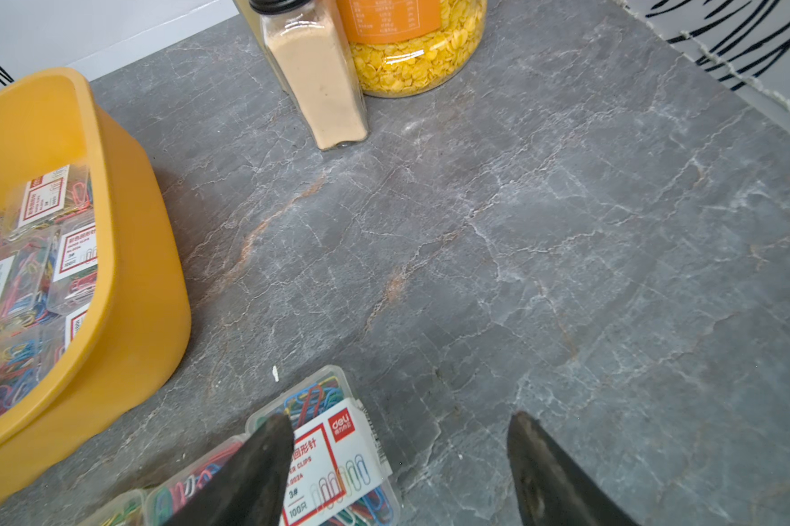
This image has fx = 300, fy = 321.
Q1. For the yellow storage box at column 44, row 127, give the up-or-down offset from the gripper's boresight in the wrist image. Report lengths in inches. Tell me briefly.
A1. Just 2.6 inches up.

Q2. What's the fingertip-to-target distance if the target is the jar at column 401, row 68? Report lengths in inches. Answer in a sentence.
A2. It measures 8.5 inches.

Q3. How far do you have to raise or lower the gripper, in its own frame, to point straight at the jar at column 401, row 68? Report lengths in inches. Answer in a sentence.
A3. You'd move 4.1 inches up.

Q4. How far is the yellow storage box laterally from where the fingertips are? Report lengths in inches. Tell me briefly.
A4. 10.8 inches left.

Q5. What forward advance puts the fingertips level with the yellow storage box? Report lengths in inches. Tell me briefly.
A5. 7.2 inches or so.

